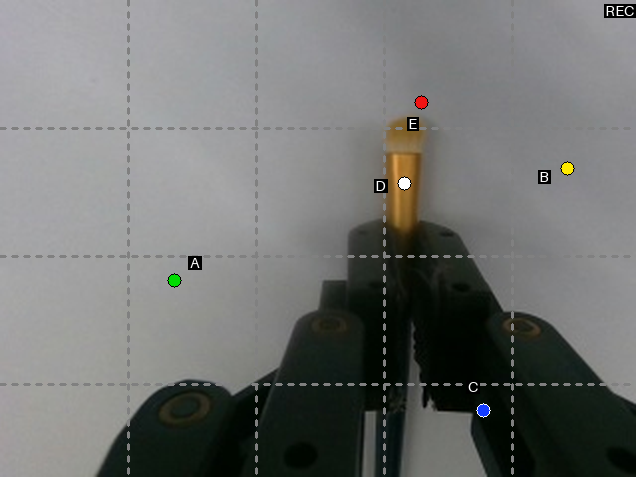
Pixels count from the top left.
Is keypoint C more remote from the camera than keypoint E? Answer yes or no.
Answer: no
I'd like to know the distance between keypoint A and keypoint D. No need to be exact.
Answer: 6 centimeters
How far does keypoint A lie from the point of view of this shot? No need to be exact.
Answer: 11 centimeters
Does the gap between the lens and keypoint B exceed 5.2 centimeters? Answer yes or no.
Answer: yes
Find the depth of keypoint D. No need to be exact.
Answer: 9 centimeters
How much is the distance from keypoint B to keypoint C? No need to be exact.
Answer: 7 centimeters
